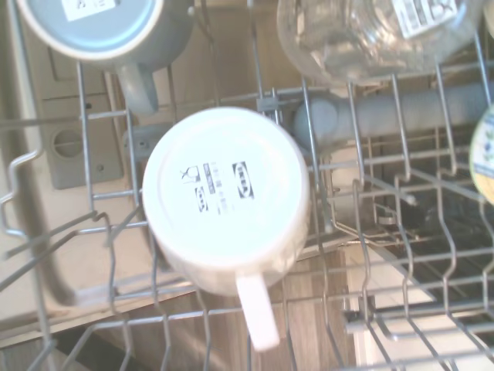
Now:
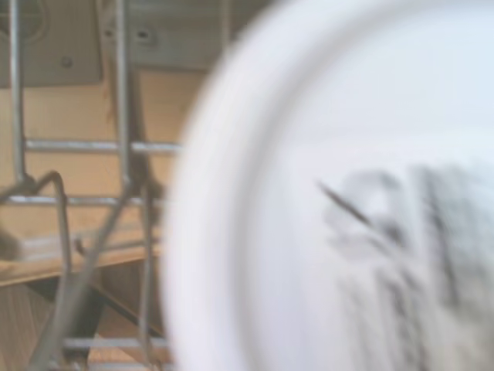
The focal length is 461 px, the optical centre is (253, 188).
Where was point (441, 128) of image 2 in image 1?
[207, 151]
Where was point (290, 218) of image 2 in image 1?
[172, 177]
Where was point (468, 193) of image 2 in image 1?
[216, 165]
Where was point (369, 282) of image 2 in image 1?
[193, 190]
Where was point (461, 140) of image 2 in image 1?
[213, 153]
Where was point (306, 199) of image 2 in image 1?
[175, 172]
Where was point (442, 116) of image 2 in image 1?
[207, 148]
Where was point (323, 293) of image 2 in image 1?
[182, 194]
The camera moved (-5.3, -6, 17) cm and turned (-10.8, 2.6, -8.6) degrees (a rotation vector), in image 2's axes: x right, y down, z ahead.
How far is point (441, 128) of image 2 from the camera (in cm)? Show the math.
Match in image 1: (207, 151)
Lens distortion: small
Without the rotation = (207, 151) rotated by (10.8, -2.6, 8.6) degrees = (197, 53)
Parallax in x = 197 - 441 = -244 px
Pixels from centre = 197 - 253 = -56 px
Depth = (focal length * move right - pixels from centre * move ahead) / parallax = (461 * (-5.3) - (-56) * 17) / (-244) = (-2443.3 - (-952)) / (-244) = -1491.3 / (-244) = 6.1 cm
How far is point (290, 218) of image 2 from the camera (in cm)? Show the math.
Match in image 1: (172, 177)
Lens distortion: small
Without the rotation = (172, 177) rotated by (10.8, -2.6, 8.6) degrees = (157, 74)
Parallax in y = 74 - 218 = -144 px
Pixels from centre = 74 - 188 = -114 px
Depth = (focal length * move down - pixels from centre * move ahead) / parallax = (461 * (-6) - (-114) * 17) / (-144) = (-2766 - (-1938)) / (-144) = -828 / (-144) = 5.8 cm
